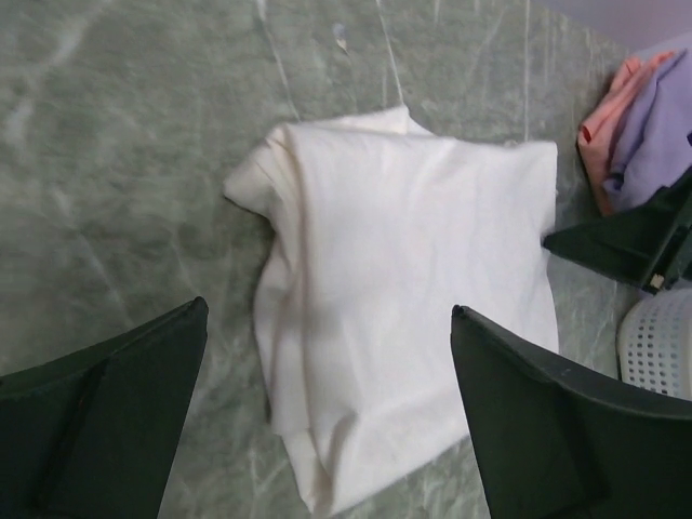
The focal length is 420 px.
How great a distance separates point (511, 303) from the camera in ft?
1.136

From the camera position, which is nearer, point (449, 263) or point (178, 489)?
point (178, 489)

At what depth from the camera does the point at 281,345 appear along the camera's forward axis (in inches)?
9.17

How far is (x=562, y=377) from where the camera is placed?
83mm

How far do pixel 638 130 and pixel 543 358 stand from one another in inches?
20.68

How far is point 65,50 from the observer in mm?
175

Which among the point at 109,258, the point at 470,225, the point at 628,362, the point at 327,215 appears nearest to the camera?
the point at 109,258

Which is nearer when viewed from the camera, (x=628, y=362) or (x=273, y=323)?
(x=273, y=323)

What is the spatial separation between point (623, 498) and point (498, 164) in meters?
0.304

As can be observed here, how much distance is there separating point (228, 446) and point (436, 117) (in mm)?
273

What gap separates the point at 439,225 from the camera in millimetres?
296

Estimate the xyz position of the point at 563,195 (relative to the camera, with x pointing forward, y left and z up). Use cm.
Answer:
(47.7, -24.9, 7.6)

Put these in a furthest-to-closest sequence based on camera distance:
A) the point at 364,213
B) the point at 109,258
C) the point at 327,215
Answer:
the point at 364,213
the point at 327,215
the point at 109,258

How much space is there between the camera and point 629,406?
0.064m

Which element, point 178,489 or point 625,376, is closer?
point 178,489

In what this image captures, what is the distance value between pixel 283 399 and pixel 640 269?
290 millimetres

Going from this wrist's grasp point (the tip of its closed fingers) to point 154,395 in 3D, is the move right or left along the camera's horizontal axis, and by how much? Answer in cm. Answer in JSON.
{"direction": "left", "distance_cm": 4.4}

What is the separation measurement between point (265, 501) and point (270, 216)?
0.504 feet

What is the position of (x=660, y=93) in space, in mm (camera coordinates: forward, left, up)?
(499, -377, 201)

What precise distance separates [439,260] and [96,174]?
0.688 feet

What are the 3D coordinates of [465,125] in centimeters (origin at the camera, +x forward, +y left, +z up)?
(35.7, -10.3, 11.6)

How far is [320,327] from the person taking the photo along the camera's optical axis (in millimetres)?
231

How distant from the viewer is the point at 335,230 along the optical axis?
23.2cm

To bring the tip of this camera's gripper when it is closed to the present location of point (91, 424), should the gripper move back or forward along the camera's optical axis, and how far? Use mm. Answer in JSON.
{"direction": "back", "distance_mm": 67}

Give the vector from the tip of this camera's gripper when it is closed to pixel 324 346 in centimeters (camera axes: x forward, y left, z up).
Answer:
(8.4, 0.5, -2.9)

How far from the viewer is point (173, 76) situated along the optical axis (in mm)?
204

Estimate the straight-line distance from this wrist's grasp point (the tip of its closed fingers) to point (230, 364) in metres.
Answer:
0.093
